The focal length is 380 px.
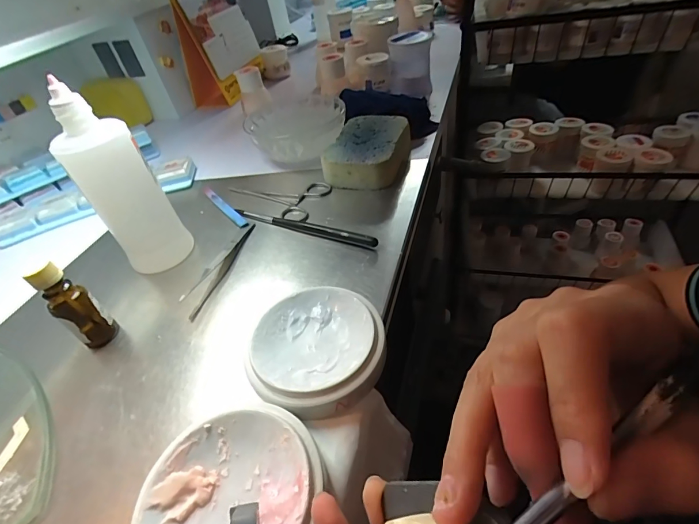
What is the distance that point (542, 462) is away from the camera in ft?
0.343

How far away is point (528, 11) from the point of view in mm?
568

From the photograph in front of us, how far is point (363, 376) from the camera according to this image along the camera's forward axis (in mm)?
221

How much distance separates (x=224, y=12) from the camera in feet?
2.092

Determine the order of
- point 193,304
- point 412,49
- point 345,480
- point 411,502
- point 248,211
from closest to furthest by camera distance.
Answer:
point 411,502, point 345,480, point 193,304, point 248,211, point 412,49

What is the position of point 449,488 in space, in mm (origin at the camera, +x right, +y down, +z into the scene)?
(30, 67, 113)

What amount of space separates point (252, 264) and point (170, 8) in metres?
0.510

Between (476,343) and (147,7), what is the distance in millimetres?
1019

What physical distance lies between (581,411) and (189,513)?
7.17 inches

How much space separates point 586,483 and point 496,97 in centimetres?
105.9

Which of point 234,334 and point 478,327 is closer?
point 234,334

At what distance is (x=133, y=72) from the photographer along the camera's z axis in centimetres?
61.6

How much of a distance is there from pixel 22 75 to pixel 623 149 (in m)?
0.993

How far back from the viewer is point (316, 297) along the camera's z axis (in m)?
0.272

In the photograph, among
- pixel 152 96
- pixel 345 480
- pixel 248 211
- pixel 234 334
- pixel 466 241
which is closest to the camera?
pixel 345 480

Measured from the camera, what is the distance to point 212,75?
63.8 cm

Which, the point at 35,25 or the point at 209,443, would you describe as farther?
the point at 35,25

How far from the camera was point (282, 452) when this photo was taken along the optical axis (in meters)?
0.196

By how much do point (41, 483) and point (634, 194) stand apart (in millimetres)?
878

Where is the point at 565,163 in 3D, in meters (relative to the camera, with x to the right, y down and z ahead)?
(0.470, -0.213, 0.821)

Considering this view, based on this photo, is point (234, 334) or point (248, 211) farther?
point (248, 211)

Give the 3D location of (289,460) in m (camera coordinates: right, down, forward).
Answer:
(-0.031, 0.101, 0.192)

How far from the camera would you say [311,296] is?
273 mm
